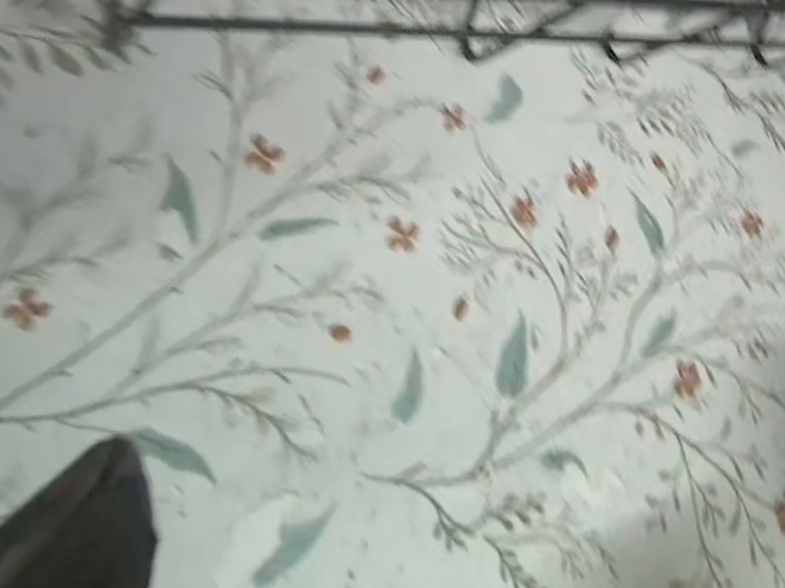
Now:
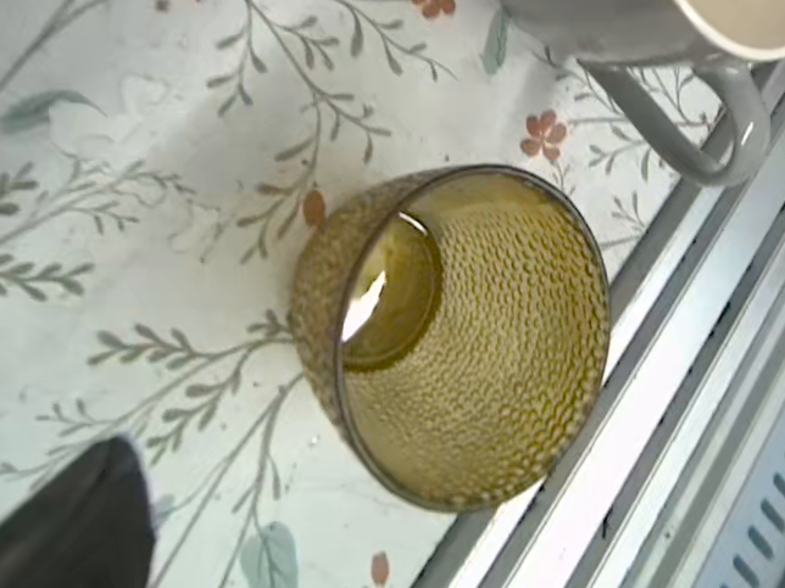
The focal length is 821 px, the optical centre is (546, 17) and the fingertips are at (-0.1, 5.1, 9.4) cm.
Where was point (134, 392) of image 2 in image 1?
out of view
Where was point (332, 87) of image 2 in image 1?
[713, 549]
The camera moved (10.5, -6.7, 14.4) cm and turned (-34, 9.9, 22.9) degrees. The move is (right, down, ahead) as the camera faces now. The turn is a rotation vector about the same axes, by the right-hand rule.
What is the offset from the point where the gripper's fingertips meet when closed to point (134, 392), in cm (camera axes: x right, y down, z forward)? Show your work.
Match in image 1: out of view, so can't triangulate
Depth by eye ≈ 22.4 cm
Right of the camera ≈ -11.2 cm
Down from the camera ≈ 9.6 cm
From the fingertips = (right, down, depth) − fingertips = (-11.2, 9.6, 22.4) − (-0.1, 5.1, 9.4) = (-11.1, 4.5, 13.0) cm
Is that point where the fingertips would close? no
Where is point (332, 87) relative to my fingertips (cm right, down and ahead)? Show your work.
Match in image 1: (713, 549)
Lens distortion: small
Without the rotation = (713, 549) rotated by (34, -9.9, -22.9) degrees = (627, -53)
Disparity in x = 627 − 332 = 295 px
Pixels from centre = 627 − 546 = 81 px
Depth = (focal length × move right − pixels from centre × move ahead) / disparity = (821 × 10.5 − 81 × 14.4) / 295 = (8620.5 − 1166.4) / 295 = 7454.1 / 295 = 25.3 cm
Right of the camera ≈ -6.6 cm
Down from the camera ≈ 2.0 cm
From the fingertips = (right, down, depth) − fingertips = (-6.6, 2.0, 25.3) − (-0.1, 5.1, 9.4) = (-6.5, -3.1, 15.9) cm
Is that point where the fingertips would close? no
